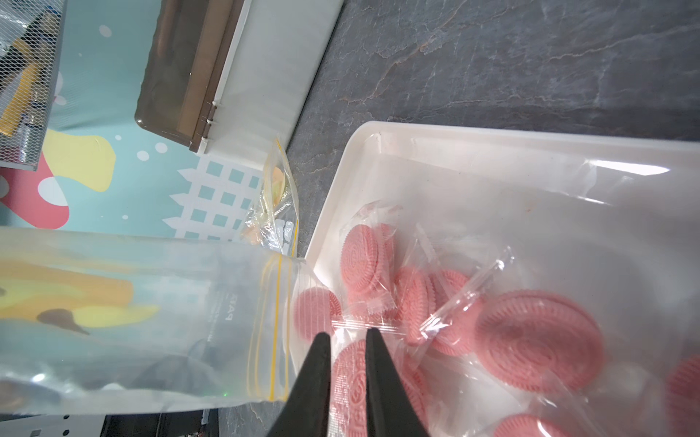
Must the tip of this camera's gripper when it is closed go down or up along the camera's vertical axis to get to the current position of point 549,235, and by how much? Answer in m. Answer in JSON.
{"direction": "up", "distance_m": 0.039}

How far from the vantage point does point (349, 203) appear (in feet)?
0.840

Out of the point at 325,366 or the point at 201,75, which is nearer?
the point at 325,366

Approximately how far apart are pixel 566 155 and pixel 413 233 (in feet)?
0.313

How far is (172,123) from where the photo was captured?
0.369m

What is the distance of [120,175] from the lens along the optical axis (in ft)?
1.666

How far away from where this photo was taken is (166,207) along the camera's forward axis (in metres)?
0.570

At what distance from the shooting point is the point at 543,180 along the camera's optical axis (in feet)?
0.418

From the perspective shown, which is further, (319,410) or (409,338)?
(409,338)

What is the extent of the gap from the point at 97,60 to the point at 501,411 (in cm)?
68.1

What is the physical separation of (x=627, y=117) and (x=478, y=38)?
0.114 metres

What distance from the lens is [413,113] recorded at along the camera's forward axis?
0.222 m

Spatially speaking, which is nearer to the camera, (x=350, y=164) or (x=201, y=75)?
(x=350, y=164)

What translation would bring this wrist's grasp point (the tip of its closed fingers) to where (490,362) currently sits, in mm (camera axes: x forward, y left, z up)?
(9, -62, -10)

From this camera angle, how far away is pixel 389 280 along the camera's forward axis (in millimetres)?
163

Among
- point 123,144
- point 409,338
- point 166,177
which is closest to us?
point 409,338

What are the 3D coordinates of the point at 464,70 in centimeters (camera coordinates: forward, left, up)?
(18.9, -9.3, 10.1)

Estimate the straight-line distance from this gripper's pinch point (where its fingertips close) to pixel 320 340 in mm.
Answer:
14

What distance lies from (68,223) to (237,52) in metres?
0.494

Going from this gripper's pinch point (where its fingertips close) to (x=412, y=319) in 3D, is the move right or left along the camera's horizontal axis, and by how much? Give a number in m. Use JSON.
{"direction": "right", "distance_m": 0.039}

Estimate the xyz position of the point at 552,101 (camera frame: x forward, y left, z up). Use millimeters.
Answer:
(137, -117, 57)

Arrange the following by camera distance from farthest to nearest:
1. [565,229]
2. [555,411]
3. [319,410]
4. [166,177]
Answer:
[166,177] > [565,229] > [555,411] > [319,410]

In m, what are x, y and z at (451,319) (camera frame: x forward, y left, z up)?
(0.131, -0.058, -0.054)

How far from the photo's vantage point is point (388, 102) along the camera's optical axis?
0.838 ft

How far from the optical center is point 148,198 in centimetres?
54.6

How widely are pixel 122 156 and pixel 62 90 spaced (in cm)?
12.4

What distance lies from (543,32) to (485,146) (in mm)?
73
